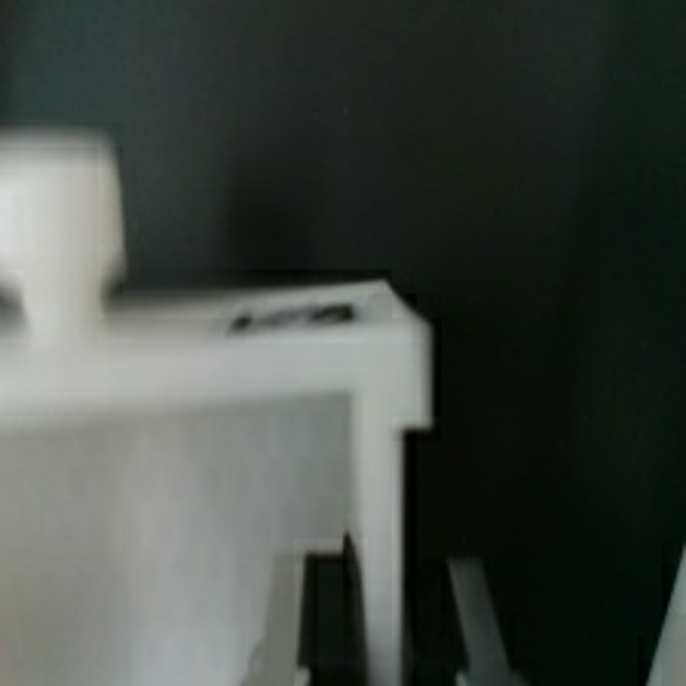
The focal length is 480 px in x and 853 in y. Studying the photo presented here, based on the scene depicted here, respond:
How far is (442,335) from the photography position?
103 mm

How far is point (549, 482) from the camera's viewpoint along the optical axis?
0.102 meters

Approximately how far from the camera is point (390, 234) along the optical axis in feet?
0.339

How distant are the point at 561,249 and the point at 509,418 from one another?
0.022m

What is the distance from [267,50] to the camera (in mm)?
105

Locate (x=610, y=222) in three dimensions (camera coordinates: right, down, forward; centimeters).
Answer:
(5.1, -1.3, 9.5)

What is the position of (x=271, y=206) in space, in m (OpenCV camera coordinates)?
(-0.017, -0.016, 0.108)

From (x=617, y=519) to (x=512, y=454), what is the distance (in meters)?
0.022

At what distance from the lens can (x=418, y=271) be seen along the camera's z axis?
0.337ft

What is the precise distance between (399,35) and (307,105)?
2.1 centimetres

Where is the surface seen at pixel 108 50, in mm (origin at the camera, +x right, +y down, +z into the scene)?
(-55, -37, 112)

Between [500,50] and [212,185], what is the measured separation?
0.064 m

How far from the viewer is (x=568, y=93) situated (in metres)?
0.094

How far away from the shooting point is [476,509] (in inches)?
4.15

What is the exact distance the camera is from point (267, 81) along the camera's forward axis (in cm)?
10.5

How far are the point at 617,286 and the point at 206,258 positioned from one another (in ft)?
0.286

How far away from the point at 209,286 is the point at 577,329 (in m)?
0.080

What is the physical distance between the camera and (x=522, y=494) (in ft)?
0.339
